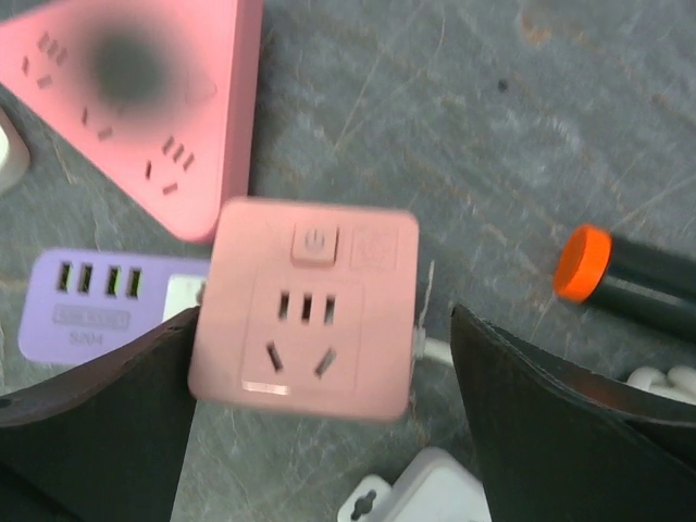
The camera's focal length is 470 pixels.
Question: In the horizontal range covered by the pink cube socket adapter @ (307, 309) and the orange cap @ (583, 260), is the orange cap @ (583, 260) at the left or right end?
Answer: right

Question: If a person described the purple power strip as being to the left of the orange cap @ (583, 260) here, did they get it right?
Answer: yes

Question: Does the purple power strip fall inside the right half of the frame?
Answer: no

